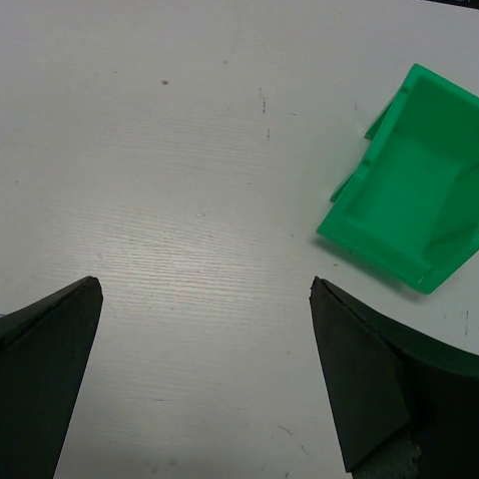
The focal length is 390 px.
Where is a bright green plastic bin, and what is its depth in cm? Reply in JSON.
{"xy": [414, 210], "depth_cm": 41.5}
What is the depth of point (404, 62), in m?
0.467
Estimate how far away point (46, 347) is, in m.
0.105
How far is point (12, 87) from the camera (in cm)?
41.3
